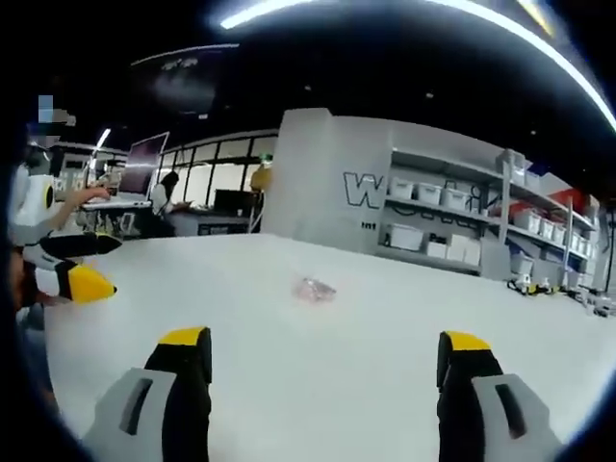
which of the point at (396, 295) and the point at (192, 226) does the camera see from farther away
Use a full sentence. When the point at (396, 295) and the point at (192, 226) are compared by camera distance, the farther is the point at (192, 226).
Find the distance between the point at (467, 348) and the camera. Use a full sentence. The estimated depth of the point at (467, 348) from the camera is 7 centimetres.
Range to the point at (203, 195)? Use a full sentence. In camera coordinates, the point at (203, 195) has a depth of 415 centimetres.
What depth would a depth sensor at the camera report for the point at (318, 258)? Use a full sentence. Measured from the camera, the point at (318, 258) is 80 centimetres away.
Could you estimate how far the point at (259, 197) is from the camera? Use a full sentence. Seen from the camera, the point at (259, 197) lies at a depth of 278 centimetres.
Guess how far the point at (374, 237) is from the lens. Use a full sentence. The point at (374, 237) has a depth from the camera of 276 centimetres.
Can you measure the point at (259, 197) to the point at (467, 348)? Use a full sentence. The 3D distance between the point at (259, 197) and the point at (467, 348) comes to 294 centimetres.
How far does the point at (396, 295) sit from the point at (318, 258)? Use a full sentence. The point at (318, 258) and the point at (396, 295) sit about 39 centimetres from each other.
